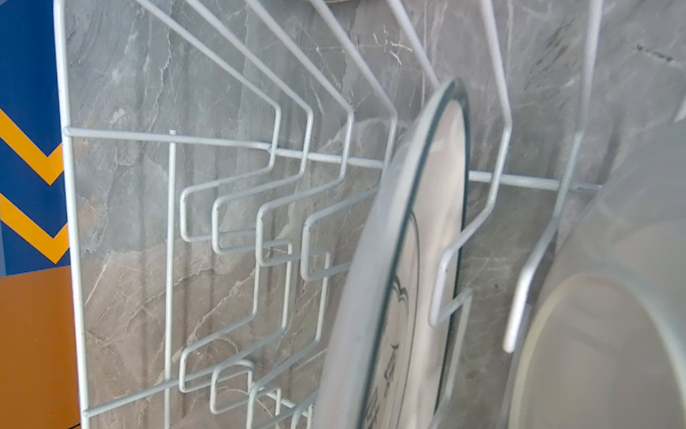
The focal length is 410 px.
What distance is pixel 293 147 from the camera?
265 mm

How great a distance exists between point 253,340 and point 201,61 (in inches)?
7.52

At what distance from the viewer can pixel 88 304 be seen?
1.371ft

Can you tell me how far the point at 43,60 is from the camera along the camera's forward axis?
41.4 cm

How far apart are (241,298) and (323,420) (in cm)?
24.8

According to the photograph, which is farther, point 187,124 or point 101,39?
point 101,39

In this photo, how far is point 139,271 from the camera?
363 millimetres

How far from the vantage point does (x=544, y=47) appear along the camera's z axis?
19.5cm

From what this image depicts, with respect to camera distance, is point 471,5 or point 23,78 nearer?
point 471,5

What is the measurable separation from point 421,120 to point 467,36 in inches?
5.45

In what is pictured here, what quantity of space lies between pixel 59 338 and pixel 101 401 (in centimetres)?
9.3

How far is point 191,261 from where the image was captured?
0.324 m

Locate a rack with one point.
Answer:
(77, 225)

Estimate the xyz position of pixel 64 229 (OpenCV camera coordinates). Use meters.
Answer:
(-0.317, 0.017, 0.446)

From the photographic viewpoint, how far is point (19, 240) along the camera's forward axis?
408mm

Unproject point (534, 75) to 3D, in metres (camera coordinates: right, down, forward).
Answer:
(0.082, -0.055, 0.197)

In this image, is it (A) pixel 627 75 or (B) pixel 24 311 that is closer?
(A) pixel 627 75

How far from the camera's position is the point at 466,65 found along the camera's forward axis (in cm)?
21.1

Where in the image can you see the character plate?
(376, 354)
